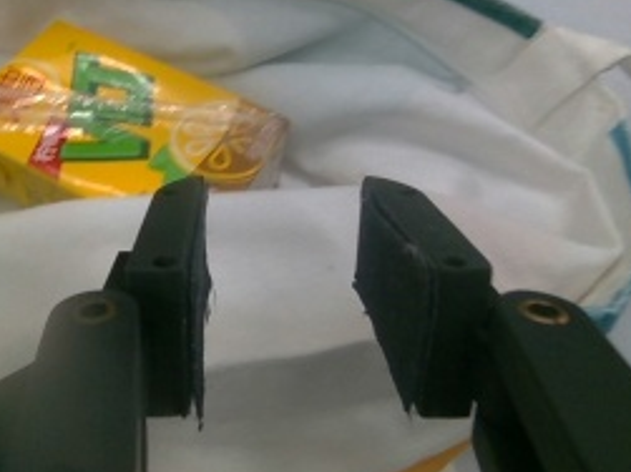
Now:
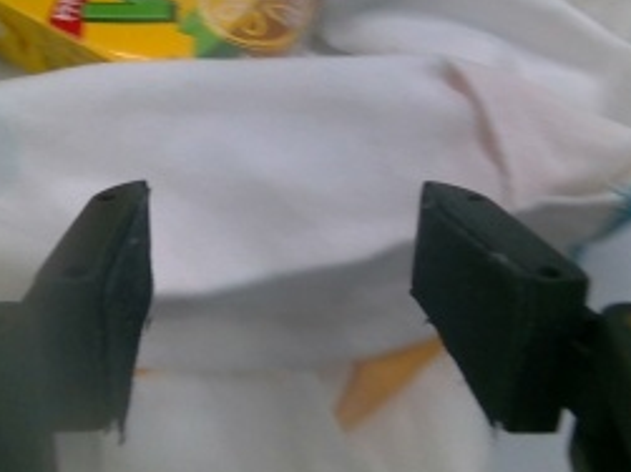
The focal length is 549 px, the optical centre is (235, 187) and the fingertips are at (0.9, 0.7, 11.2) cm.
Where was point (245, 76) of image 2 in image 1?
[212, 207]
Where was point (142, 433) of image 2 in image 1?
out of view
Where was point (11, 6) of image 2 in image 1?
out of view
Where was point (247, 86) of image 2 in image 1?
[211, 220]
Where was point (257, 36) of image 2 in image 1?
[223, 169]
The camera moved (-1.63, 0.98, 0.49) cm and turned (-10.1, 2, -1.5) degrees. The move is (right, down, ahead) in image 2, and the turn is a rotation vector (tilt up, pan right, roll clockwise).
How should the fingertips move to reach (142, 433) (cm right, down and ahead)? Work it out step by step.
In image 1: out of view, so can't triangulate
Depth ≈ 15.5 cm
Right of the camera = (x - centre x) · depth / focal length = (142 - 235) · 15.5 / 549 = -2.6 cm
Down from the camera = (y - centre y) · depth / focal length = (433 - 187) · 15.5 / 549 = 6.9 cm
From the fingertips = (right, down, depth) - fingertips = (-2.6, 6.9, 15.5) - (0.9, 0.7, 11.2) = (-3.5, 6.2, 4.3) cm
Between the fingers? no
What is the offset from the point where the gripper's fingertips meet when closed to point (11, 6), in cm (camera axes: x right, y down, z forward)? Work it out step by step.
In image 1: out of view, so can't triangulate
Depth ≈ 17.1 cm
Right of the camera = (x - centre x) · depth / focal length = (11 - 235) · 17.1 / 549 = -7.0 cm
Down from the camera = (y - centre y) · depth / focal length = (6 - 187) · 17.1 / 549 = -5.6 cm
From the fingertips = (right, down, depth) - fingertips = (-7.0, -5.6, 17.1) - (0.9, 0.7, 11.2) = (-7.9, -6.3, 5.9) cm
Between the fingers? no
